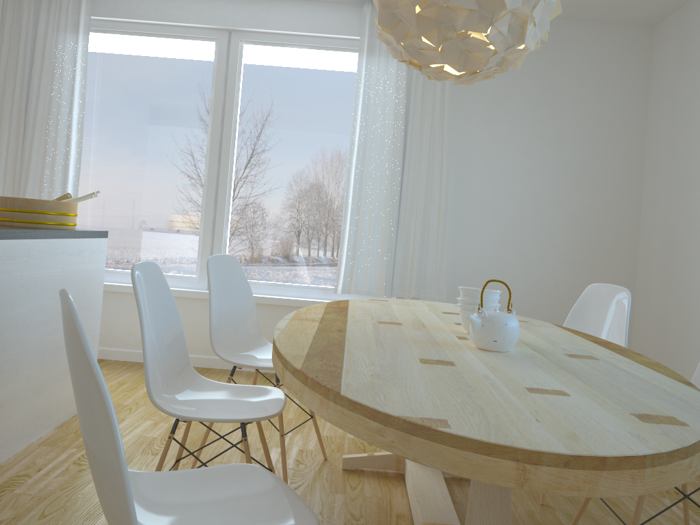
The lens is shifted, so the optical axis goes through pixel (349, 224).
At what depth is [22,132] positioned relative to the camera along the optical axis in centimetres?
430

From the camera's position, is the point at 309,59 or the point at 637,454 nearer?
the point at 637,454

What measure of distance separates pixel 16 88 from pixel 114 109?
0.67 meters

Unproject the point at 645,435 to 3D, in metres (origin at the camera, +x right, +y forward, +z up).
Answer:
(0.53, 1.08, -0.37)

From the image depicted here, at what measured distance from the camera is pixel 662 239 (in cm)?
400

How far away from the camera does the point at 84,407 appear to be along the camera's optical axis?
1.01 metres

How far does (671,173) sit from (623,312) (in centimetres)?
166

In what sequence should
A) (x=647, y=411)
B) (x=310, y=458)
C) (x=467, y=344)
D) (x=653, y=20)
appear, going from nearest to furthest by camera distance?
(x=647, y=411) → (x=467, y=344) → (x=310, y=458) → (x=653, y=20)

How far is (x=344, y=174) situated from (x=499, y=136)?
3.79ft

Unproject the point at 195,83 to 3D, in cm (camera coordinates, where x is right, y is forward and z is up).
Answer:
(-115, 447, 104)

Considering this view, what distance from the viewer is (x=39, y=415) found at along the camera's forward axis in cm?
274

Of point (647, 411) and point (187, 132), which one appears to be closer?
point (647, 411)

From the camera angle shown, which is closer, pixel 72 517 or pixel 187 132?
pixel 72 517

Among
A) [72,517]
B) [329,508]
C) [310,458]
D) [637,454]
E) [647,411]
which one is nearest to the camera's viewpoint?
[637,454]

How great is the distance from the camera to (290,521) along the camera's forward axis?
1195 millimetres

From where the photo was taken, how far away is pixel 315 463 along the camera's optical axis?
271 centimetres

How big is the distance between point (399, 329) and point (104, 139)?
327 centimetres

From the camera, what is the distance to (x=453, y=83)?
6.88ft

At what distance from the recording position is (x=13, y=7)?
4.37m

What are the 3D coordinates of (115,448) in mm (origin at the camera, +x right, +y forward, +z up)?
(-365, 942, -350)

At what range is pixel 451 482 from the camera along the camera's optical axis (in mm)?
2620

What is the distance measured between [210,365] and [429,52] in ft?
10.2

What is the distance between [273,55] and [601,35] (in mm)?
2379
